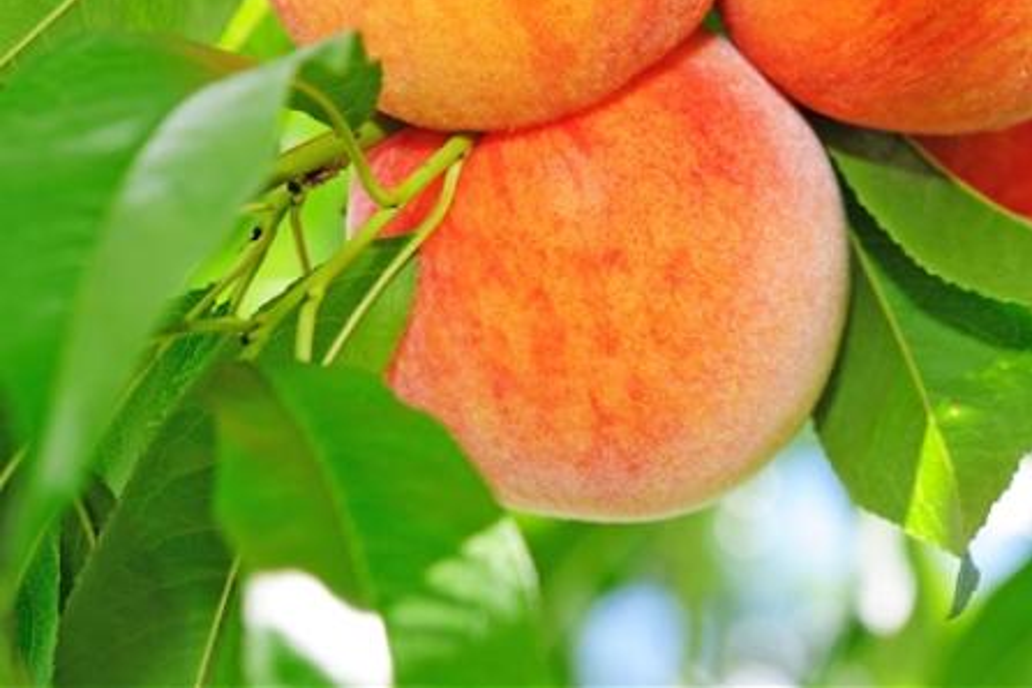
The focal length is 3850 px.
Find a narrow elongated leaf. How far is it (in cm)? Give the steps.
Position in the image: (929, 395)
Edge pixels: (862, 215), (954, 552)
Size in the image = √((954 - 862)² + (552 - 215)²) = 349 px
Physical size ≈ 5.0 cm
Depth = focal length · physical size / size in the image = 3850 · 5.0 / 349 = 55.2 cm
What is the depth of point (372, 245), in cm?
51.9
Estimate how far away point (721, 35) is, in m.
0.554
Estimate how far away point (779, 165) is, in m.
0.529
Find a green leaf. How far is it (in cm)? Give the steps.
Position in the image: (377, 518)
Edge pixels: (220, 372), (546, 675)
Size in the image = √((546 - 220)² + (675 - 372)²) = 445 px
Physical size ≈ 5.2 cm
Depth = focal length · physical size / size in the image = 3850 · 5.2 / 445 = 45.0 cm
